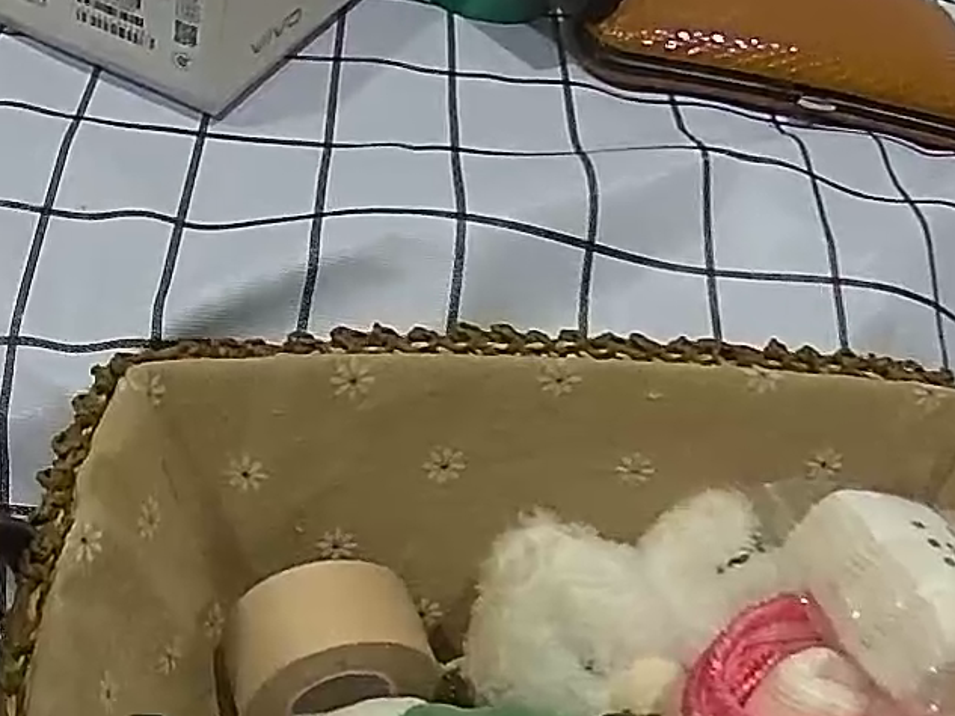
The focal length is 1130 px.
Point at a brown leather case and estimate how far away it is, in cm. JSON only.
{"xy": [803, 24], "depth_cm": 33.1}
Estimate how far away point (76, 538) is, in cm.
20.8
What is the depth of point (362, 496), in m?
0.26
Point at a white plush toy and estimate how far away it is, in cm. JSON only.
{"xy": [577, 605], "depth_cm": 24.6}
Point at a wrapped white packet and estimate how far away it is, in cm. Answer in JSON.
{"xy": [908, 605], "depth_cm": 19.9}
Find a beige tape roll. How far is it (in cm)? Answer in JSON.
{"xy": [320, 650], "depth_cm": 24.6}
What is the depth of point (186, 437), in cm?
24.8
